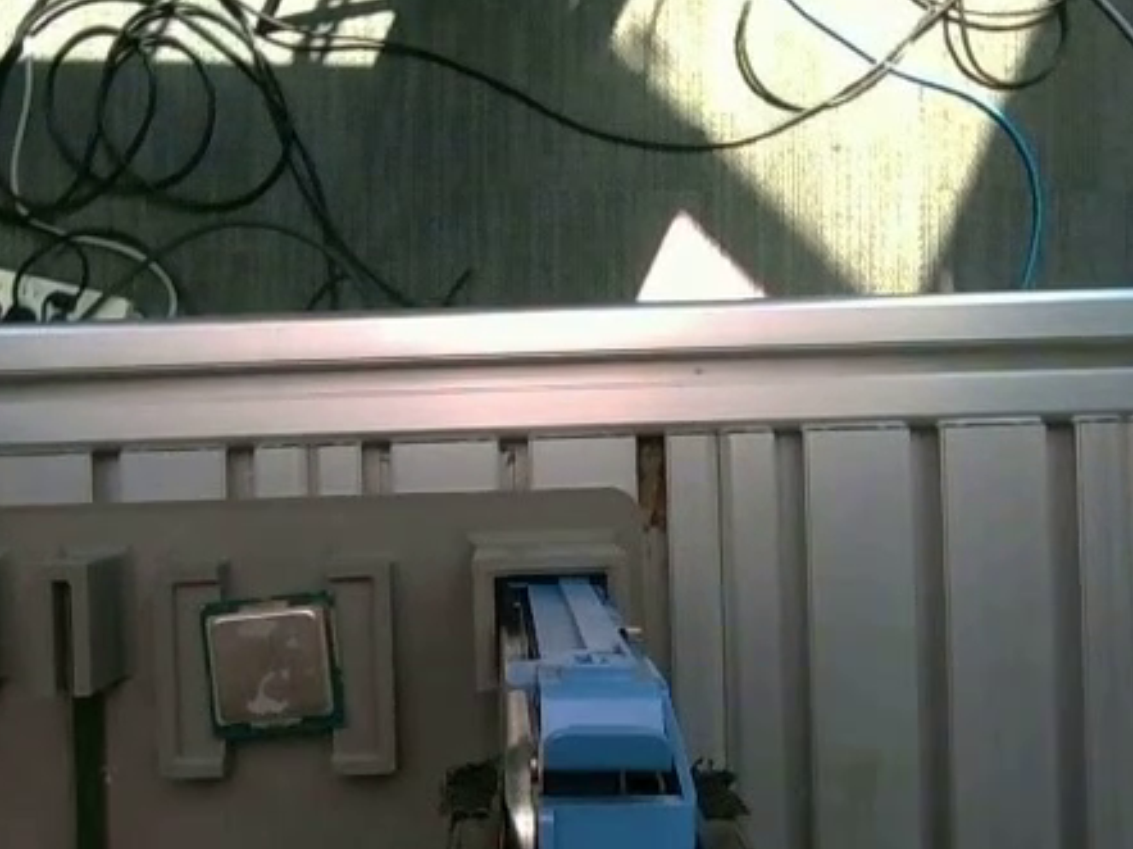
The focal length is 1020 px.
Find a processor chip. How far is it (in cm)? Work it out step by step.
Position in the image: (270, 657)
Edges: (265, 601), (278, 734)
Span in pixels = √((278 − 265)² + (734 − 601)²) = 134 px
Real span ≈ 3.7 cm
Distance from the camera = focal length × real span ÷ span in pixels = 1020 × 3.7 ÷ 134 = 28.2 cm
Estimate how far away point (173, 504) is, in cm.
28.9
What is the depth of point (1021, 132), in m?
1.123
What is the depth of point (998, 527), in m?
0.293
